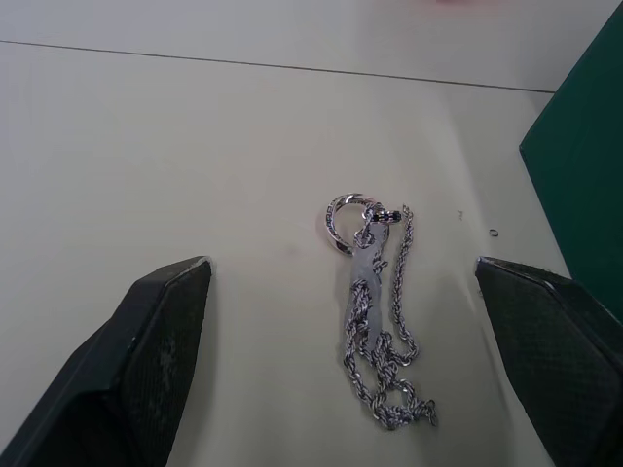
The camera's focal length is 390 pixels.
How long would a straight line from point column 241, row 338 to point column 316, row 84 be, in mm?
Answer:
About 115 mm, straight-line.
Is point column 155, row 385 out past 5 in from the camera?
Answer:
no
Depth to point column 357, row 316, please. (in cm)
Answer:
That's 10.1 cm.
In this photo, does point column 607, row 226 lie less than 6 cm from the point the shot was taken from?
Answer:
no
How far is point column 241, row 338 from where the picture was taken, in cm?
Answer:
Somewhere near 9.6 cm.
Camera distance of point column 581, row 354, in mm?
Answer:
Point column 581, row 354 sits about 61 mm away.
